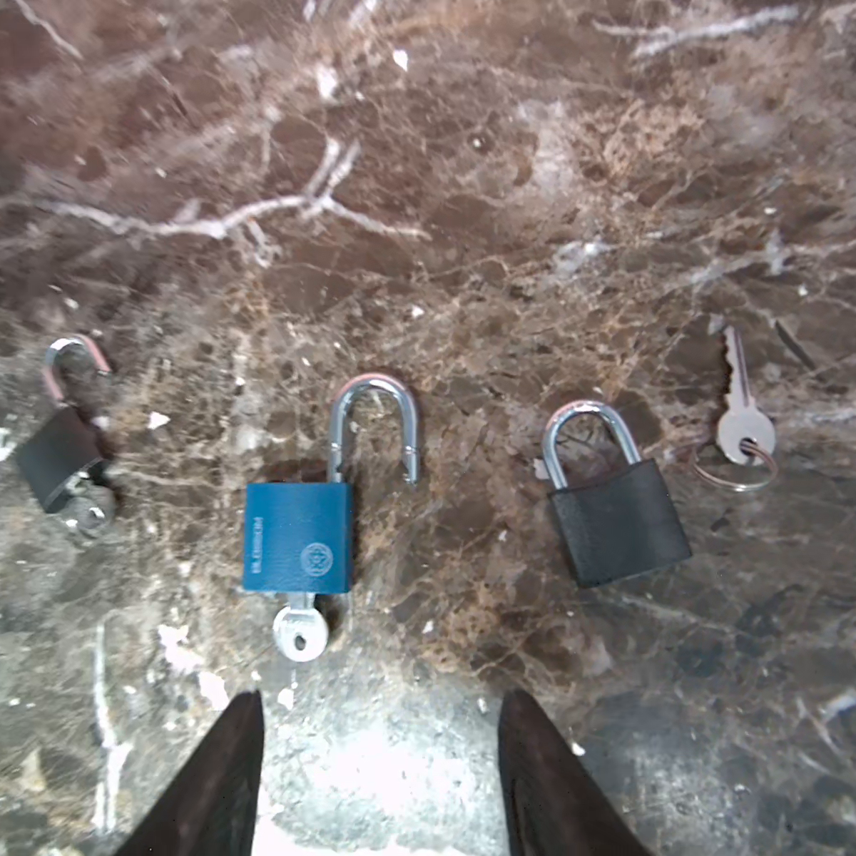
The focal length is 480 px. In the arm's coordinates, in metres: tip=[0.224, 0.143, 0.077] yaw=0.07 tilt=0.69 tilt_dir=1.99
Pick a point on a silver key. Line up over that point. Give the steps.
Silver key: pixel (301, 633)
Where the gripper would land: (427, 642)
Offset right in the image ≈ -0.041 m
Offset up in the image ≈ 0.003 m
Image right, in the arm's axes = (cos(yaw), sin(yaw)) = (cos(0.07), sin(0.07)) = (0.998, 0.070)
Image up, in the arm's axes = (-sin(yaw), cos(yaw)) = (-0.070, 0.998)
Move = offset right × image right + offset up × image up = -0.041 × (0.998, 0.070) + 0.003 × (-0.070, 0.998) = (-0.041, 0.000) m
Target = tip + move = (0.224, 0.143) + (-0.041, 0.000) = (0.183, 0.143) m
Length of the move = √((-0.041)² + 0.000²) = 0.041 m
Lined up to begin with (within 0.02 m)? 0.041 ≥ 0.02, so no
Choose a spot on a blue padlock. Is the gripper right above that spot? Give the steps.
Blue padlock: pixel (297, 537)
Where the gripper would land: (427, 642)
Offset right in the image ≈ -0.040 m
Offset up in the image ≈ 0.032 m
Image right, in the arm's axes = (cos(yaw), sin(yaw)) = (cos(0.07), sin(0.07)) = (0.998, 0.070)
Image up, in the arm's axes = (-sin(yaw), cos(yaw)) = (-0.070, 0.998)
Move = offset right × image right + offset up × image up = -0.040 × (0.998, 0.070) + 0.032 × (-0.070, 0.998) = (-0.042, 0.029) m
Target = tip + move = (0.224, 0.143) + (-0.042, 0.029) = (0.182, 0.172) m
Length of the move = √((-0.042)² + 0.029²) = 0.051 m
Lined up (within 0.02 m)? 0.051 ≥ 0.02, so no
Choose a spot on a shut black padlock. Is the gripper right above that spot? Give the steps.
Shut black padlock: pixel (616, 519)
Where the gripper would land: (427, 642)
Offset right in the image ≈ 0.058 m
Offset up in the image ≈ 0.037 m
Image right, in the arm's axes = (cos(yaw), sin(yaw)) = (cos(0.07), sin(0.07)) = (0.998, 0.070)
Image up, in the arm's axes = (-sin(yaw), cos(yaw)) = (-0.070, 0.998)
Move = offset right × image right + offset up × image up = 0.058 × (0.998, 0.070) + 0.037 × (-0.070, 0.998) = (0.055, 0.041) m
Target = tip + move = (0.224, 0.143) + (0.055, 0.041) = (0.279, 0.184) m
Length of the move = √(0.055² + 0.041²) = 0.069 m
Lined up (within 0.02 m)? 0.069 ≥ 0.02, so no
